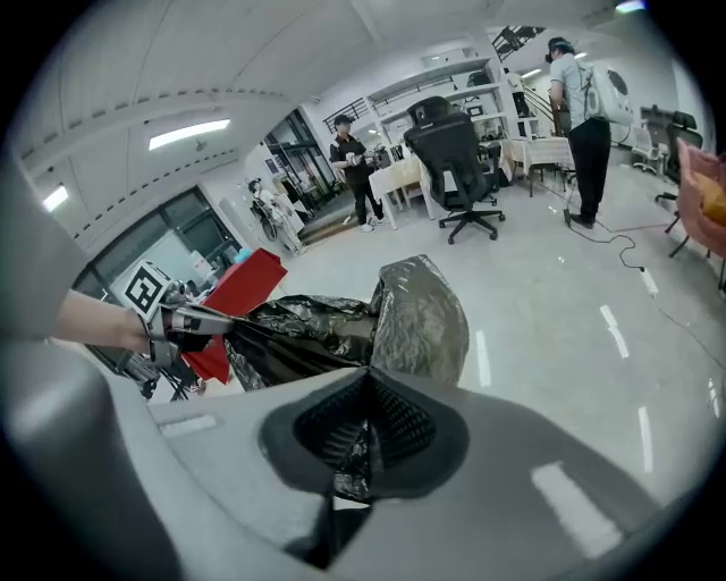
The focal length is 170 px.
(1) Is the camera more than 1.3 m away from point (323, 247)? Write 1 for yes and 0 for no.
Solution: 1
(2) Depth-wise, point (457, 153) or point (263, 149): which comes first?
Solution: point (457, 153)
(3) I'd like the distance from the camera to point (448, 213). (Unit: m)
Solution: 1.90 m
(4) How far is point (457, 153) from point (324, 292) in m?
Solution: 1.71 m
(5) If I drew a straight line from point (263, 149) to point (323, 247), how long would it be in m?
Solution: 3.89 m
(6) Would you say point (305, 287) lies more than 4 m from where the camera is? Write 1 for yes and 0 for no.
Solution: 0
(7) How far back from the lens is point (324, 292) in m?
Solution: 1.83 m
